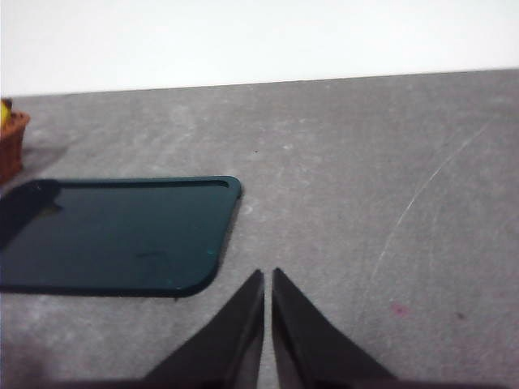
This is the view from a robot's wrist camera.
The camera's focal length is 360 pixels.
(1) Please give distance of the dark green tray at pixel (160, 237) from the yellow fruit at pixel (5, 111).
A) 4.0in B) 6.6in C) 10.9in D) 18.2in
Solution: C
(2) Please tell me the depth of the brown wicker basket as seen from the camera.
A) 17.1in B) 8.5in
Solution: A
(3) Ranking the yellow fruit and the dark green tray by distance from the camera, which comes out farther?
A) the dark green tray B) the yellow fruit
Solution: B
